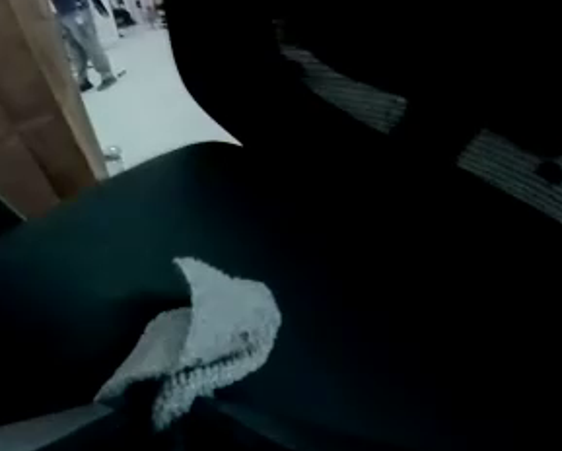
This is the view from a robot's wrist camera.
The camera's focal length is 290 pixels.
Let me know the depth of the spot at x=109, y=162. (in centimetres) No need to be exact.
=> I'd estimate 94 centimetres.
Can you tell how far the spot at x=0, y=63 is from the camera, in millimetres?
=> I'd say 352 millimetres.
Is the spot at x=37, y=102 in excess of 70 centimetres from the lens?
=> Nope
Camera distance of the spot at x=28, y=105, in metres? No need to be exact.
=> About 0.43 metres.
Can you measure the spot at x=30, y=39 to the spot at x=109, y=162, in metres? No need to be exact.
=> Roughly 0.61 metres in a straight line.
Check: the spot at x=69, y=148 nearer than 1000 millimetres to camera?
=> Yep
